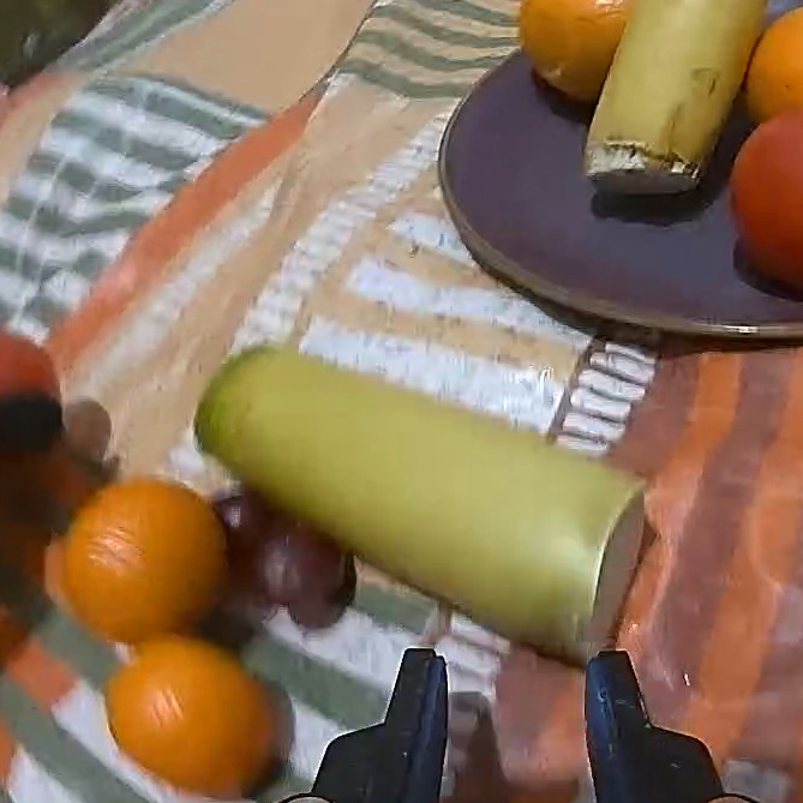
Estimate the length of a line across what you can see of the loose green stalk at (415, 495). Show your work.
Real span ≈ 3.6 cm
Opposite edges: (381, 573), (455, 405)
Apparent span = √((455 - 381)² + (573 - 405)²) = 184 px
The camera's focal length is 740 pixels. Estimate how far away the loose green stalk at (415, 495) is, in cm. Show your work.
Distance = focal length × real span / apparent span = 740 × 3.6 / 184 = 14.5 cm
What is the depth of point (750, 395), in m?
0.161
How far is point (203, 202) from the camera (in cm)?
25.9
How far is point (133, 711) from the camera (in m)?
0.122
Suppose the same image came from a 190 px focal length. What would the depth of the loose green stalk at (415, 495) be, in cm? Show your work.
Distance = focal length × real span / apparent span = 190 × 3.6 / 184 = 3.7 cm
